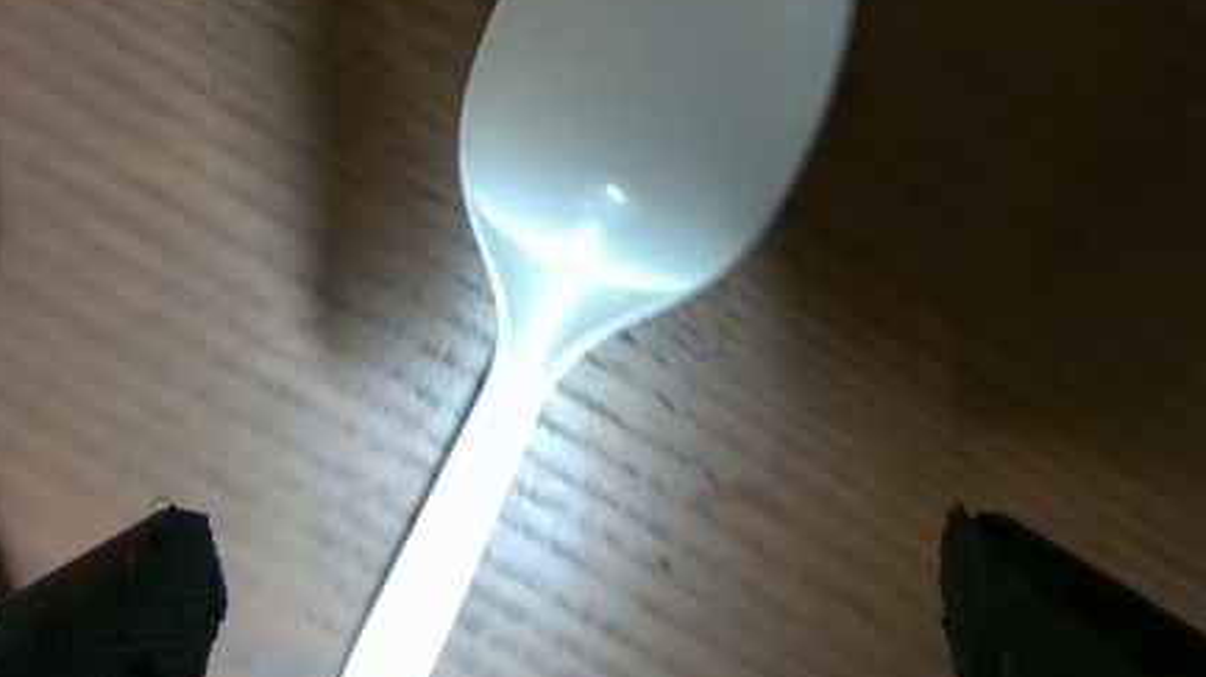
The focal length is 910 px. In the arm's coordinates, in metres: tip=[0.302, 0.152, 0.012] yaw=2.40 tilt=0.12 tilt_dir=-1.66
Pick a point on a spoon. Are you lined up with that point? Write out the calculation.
Spoon: pixel (664, 43)
Going straight down, the gripper lands at: (577, 427)
Gap right in the image ≈ 0.009 m
Gap up in the image ≈ 0.051 m
Image right, in the arm's axes = (cos(yaw), sin(yaw)) = (cos(2.40), sin(2.40)) = (-0.737, 0.675)
Image up, in the arm's axes = (-sin(yaw), cos(yaw)) = (-0.675, -0.737)
Move = gap right · image right + gap up · image up = 0.009 · (-0.737, 0.675) + 0.051 · (-0.675, -0.737) = (-0.041, -0.032) m
New position = tip + move = (0.302, 0.152) + (-0.041, -0.032) = (0.261, 0.120) m
Distance to move = √((-0.041)² + (-0.032)²) = 0.052 m
Lined up (within 0.02 m)? 0.052 ≥ 0.02, so no
